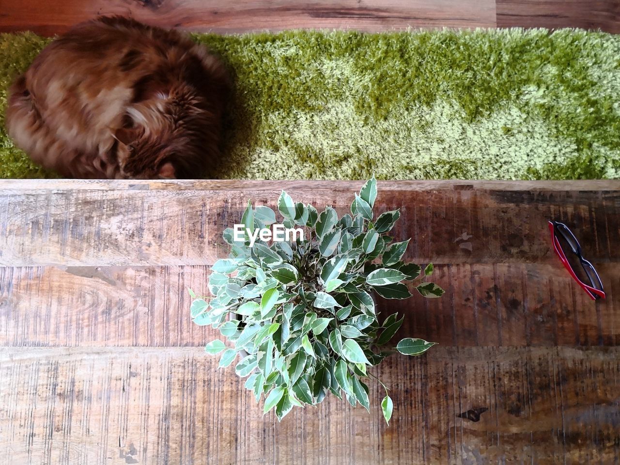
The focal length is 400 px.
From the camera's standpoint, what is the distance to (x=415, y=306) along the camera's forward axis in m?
0.89

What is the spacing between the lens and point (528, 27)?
148 centimetres

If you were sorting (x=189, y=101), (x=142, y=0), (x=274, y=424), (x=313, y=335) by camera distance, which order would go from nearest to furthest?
1. (x=313, y=335)
2. (x=274, y=424)
3. (x=189, y=101)
4. (x=142, y=0)

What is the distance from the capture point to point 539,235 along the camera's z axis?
0.92m

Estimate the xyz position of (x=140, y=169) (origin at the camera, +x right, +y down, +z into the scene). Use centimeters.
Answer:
(-49, -18, 117)

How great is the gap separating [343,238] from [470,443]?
562 millimetres

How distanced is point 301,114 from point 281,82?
14 centimetres

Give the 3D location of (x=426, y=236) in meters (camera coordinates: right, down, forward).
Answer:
(0.26, 0.01, 0.92)

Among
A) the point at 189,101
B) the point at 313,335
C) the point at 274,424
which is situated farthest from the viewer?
the point at 189,101

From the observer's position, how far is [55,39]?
132 cm

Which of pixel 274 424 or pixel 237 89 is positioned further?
pixel 237 89

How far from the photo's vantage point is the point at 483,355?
871 mm

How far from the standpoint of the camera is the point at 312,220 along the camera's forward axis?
2.12 feet

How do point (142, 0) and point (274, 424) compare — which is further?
point (142, 0)

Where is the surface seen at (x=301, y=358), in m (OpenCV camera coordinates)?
(-0.01, 0.18, 0.58)

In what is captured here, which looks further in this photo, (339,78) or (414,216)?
(339,78)

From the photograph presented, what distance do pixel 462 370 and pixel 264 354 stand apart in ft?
1.56

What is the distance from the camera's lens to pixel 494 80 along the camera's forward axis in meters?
1.36

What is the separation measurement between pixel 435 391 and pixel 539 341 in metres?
0.25

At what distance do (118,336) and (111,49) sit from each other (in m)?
0.84

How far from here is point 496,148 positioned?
52.7 inches

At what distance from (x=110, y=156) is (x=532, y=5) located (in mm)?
1571

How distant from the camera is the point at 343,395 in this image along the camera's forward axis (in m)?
0.85
